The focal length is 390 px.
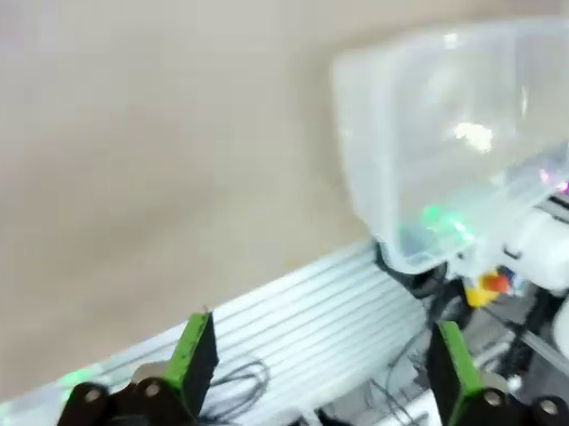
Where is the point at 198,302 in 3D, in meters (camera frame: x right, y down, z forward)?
(-0.086, 0.088, 0.375)

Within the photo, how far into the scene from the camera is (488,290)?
621 mm

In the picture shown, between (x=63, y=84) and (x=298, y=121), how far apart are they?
203mm

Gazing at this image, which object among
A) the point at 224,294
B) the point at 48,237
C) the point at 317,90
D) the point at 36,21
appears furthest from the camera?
the point at 224,294

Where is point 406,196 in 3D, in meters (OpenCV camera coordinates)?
(0.140, -0.020, 0.436)

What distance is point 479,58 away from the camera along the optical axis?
405mm

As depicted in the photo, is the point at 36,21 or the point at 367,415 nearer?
the point at 36,21

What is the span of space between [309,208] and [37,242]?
0.844 ft

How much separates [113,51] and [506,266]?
2.046 ft

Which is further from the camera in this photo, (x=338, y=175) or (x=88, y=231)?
(x=338, y=175)

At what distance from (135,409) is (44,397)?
0.517m

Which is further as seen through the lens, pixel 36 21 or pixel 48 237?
pixel 48 237

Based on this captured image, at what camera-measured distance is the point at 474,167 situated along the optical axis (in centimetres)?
46.8

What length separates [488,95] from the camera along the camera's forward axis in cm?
43.3

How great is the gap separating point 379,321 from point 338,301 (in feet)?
0.428

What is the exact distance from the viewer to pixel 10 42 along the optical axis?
0.726 feet

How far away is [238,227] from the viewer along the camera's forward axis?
363 millimetres

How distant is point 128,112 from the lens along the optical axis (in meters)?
0.283

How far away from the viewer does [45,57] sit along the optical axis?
9.41 inches

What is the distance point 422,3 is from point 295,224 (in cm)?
26.6

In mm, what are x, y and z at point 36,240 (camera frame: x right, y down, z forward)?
(-209, 21, 284)

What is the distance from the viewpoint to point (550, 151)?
45.5 centimetres

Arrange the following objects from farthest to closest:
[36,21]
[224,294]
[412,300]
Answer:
[412,300]
[224,294]
[36,21]
